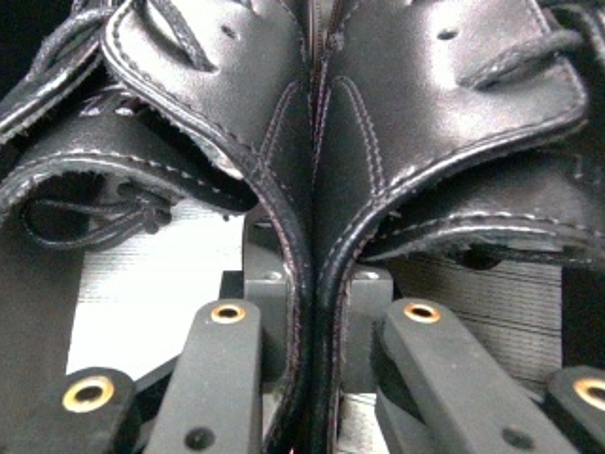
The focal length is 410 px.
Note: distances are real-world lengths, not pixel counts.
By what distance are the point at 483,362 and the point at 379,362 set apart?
0.068 feet

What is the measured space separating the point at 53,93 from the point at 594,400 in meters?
0.110

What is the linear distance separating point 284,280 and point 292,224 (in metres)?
0.011

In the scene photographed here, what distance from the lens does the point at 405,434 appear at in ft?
0.217

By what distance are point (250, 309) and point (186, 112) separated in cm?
3.8

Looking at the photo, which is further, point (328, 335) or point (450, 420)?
point (328, 335)

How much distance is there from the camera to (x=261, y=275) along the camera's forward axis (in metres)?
0.081

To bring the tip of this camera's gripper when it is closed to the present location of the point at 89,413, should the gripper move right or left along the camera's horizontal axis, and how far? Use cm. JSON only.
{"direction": "left", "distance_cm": 2.7}

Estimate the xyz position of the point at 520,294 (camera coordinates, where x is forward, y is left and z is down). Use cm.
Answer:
(27.2, -13.8, 4.3)

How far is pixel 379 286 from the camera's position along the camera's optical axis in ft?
0.267

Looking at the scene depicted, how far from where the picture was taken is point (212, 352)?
0.063 m

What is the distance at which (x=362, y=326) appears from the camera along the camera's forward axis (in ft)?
0.271

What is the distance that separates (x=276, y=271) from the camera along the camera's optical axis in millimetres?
82

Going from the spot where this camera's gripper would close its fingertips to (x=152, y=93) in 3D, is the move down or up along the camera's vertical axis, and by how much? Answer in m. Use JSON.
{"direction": "up", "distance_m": 0.031}

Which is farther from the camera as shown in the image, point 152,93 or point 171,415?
point 152,93

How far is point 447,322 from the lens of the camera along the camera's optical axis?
0.243ft

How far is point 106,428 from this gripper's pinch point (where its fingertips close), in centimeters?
7.0

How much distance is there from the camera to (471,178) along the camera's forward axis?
7.9cm

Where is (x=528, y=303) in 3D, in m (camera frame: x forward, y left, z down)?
(0.270, -0.141, 0.048)

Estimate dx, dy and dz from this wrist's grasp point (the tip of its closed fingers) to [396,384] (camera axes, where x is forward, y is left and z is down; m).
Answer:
(-0.039, -0.017, 0.021)

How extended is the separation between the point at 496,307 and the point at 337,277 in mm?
229

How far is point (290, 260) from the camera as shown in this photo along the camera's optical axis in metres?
0.083

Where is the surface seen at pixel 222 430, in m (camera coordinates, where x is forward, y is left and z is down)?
(0.049, 0.010, 0.025)
